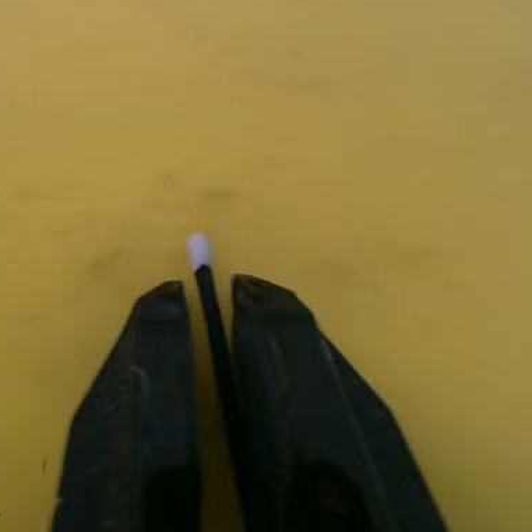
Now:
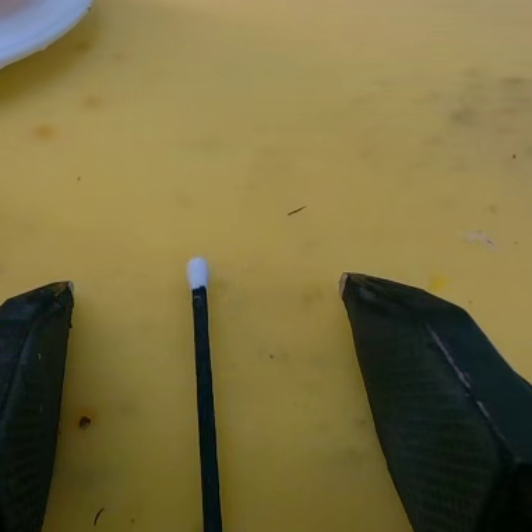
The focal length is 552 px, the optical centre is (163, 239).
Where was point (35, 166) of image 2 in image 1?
out of view
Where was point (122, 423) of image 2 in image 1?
out of view
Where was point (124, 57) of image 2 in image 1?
out of view
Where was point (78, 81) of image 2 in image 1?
out of view
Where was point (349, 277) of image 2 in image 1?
on the gripper
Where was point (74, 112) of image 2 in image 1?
out of view
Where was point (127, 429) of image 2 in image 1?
out of view
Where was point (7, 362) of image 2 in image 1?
on the gripper
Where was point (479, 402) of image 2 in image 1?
on the gripper
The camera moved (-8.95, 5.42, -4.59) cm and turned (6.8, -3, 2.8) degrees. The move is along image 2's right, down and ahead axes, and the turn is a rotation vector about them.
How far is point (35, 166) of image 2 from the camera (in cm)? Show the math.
Same point in image 1: out of view, so can't triangulate
Depth: about 13.6 cm
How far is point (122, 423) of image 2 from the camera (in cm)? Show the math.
Same point in image 1: out of view, so can't triangulate
Depth: about 9.1 cm
